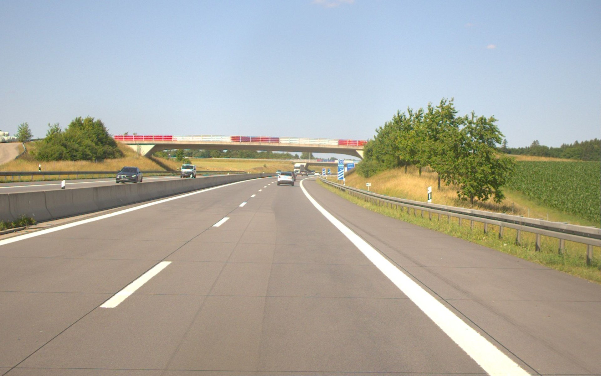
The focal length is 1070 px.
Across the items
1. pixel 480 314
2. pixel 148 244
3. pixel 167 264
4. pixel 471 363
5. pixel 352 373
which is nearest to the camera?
pixel 352 373

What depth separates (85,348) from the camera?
908cm

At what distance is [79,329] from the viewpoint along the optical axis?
1015 centimetres

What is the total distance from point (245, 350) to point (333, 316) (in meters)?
2.58

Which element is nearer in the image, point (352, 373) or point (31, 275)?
point (352, 373)

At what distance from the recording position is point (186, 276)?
1522 centimetres

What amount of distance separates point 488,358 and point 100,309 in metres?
4.62

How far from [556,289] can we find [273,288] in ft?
12.7

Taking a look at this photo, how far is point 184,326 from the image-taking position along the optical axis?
10.5m

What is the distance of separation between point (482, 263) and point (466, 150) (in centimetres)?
5830

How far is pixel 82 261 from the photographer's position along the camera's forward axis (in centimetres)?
1746

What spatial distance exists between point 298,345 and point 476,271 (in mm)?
8255

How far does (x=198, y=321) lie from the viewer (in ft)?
35.5

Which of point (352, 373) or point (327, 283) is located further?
point (327, 283)

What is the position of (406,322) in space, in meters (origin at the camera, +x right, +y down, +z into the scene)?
(1.11, 1.41, 11.02)

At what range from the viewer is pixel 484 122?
7553 cm

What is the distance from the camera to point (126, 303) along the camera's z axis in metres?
12.1

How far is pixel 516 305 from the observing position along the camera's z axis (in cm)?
1272

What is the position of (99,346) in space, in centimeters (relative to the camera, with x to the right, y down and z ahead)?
(-173, 139, 930)

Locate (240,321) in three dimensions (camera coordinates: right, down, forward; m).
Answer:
(-0.59, 1.38, 10.87)

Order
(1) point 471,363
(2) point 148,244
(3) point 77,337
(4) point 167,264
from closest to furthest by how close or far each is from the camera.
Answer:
(1) point 471,363 → (3) point 77,337 → (4) point 167,264 → (2) point 148,244

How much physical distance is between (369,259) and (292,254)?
4.65ft

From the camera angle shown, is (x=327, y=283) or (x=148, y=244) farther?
(x=148, y=244)
